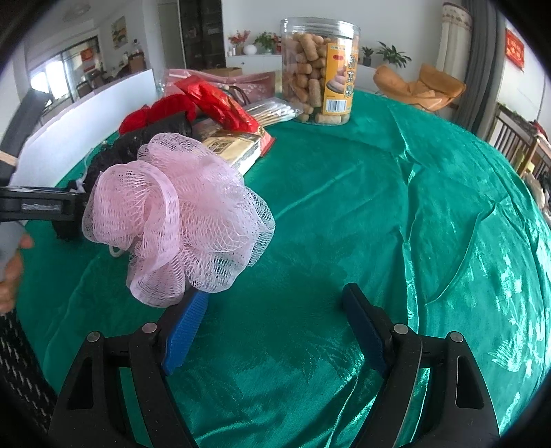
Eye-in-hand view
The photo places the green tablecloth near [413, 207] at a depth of 16.6 cm.
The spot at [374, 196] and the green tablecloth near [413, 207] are 4.2 cm apart.
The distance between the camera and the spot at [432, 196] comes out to 17.7 cm.
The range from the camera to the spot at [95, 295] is 11.2 cm.
